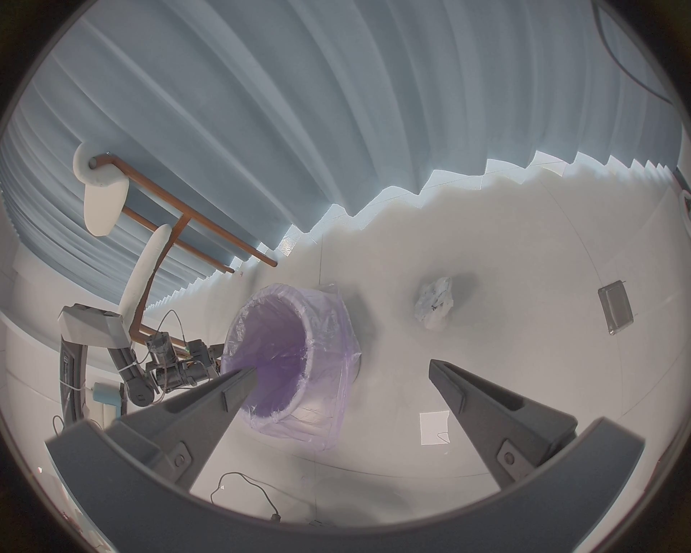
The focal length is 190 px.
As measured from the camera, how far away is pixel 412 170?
1.512 feet

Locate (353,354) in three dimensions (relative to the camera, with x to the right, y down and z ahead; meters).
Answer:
(0.016, 0.127, 0.290)

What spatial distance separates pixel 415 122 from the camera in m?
0.365

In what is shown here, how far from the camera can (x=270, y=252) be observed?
2.530ft

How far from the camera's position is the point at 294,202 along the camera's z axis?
22.62 inches

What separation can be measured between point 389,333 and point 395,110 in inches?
20.42

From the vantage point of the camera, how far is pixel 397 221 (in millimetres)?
568

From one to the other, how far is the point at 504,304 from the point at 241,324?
572 millimetres

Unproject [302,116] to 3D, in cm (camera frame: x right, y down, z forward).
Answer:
(-9.3, -35.4, 32.8)

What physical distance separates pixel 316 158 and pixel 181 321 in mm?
1360

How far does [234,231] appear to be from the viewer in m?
0.675

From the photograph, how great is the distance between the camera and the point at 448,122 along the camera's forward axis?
359mm

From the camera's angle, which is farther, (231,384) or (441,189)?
(441,189)

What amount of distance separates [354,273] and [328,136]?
0.380 m

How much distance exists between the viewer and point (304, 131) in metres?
0.348

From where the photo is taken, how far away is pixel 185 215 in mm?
432

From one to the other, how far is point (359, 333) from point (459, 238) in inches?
14.74

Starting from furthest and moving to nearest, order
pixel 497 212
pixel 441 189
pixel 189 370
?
pixel 441 189, pixel 497 212, pixel 189 370

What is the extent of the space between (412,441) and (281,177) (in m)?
0.753

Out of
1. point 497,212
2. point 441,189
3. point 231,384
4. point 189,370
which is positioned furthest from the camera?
point 441,189

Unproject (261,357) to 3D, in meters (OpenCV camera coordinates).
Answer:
(-0.182, 0.177, 0.366)

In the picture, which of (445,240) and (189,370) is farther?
(445,240)

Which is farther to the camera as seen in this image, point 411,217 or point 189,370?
point 411,217
